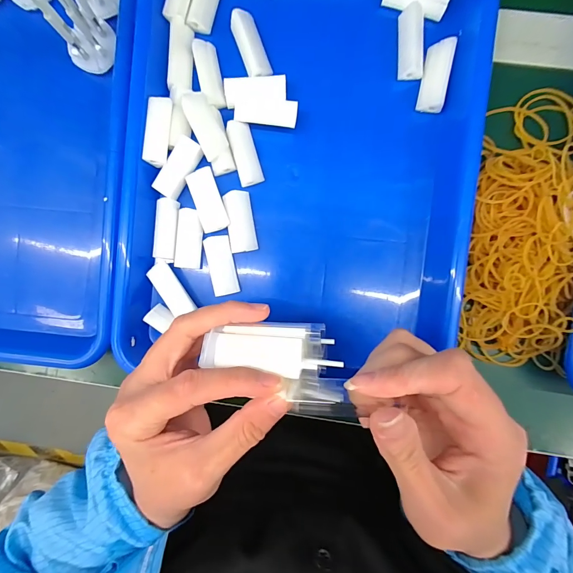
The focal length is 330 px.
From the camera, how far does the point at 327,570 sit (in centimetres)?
16.9

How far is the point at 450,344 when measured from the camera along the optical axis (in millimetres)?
243

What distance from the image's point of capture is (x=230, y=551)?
0.17 metres

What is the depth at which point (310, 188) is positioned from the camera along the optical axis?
0.26 metres

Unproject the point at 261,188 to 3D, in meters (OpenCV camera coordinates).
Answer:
(-0.021, -0.077, 0.255)

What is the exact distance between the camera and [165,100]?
9.23 inches

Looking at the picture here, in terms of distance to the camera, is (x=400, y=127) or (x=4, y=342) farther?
(x=4, y=342)

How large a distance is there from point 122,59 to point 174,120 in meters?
0.06

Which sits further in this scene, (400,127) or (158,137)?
(400,127)

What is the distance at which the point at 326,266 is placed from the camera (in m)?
0.26

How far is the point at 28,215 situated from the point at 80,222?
4.3 centimetres

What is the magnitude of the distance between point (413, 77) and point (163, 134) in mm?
189

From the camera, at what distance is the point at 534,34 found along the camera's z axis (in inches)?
10.68

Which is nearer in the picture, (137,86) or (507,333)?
(137,86)

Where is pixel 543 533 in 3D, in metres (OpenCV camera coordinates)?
(0.136, 0.132, 0.187)

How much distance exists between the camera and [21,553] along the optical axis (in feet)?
0.82

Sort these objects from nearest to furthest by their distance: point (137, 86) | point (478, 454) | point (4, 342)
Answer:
point (478, 454) → point (137, 86) → point (4, 342)

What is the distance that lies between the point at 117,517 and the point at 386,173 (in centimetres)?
29.5

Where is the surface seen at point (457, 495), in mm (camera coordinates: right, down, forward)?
(74, 92, 150)

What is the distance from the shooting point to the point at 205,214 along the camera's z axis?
0.807ft

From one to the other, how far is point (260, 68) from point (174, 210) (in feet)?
0.41

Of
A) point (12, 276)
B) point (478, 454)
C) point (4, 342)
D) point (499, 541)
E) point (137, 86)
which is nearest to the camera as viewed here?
point (478, 454)

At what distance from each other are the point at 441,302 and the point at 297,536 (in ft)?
0.58
